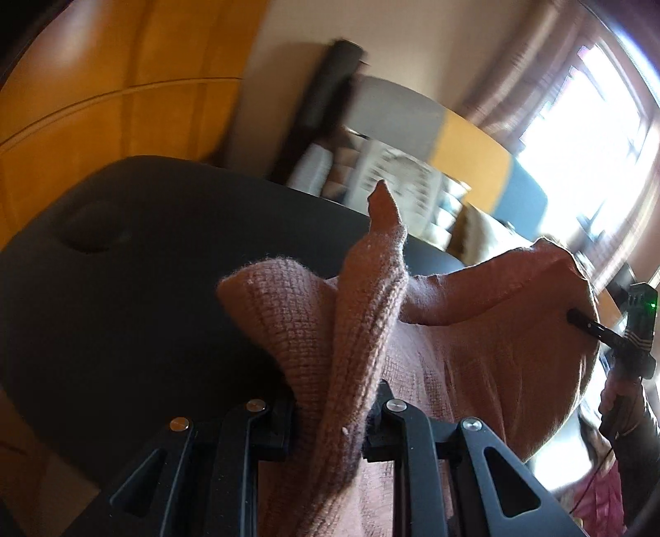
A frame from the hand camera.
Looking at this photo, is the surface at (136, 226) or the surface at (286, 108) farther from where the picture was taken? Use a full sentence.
Of the surface at (136, 226) and the surface at (286, 108), the one with the larger depth is the surface at (286, 108).
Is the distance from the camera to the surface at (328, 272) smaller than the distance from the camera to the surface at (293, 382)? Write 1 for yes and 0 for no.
0
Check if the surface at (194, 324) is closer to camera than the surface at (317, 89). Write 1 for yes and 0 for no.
1
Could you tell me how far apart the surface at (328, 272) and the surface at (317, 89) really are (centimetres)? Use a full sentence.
The estimated distance from the surface at (317, 89) to the surface at (328, 272) is 86.9 centimetres.
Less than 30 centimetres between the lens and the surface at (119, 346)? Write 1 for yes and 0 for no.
1
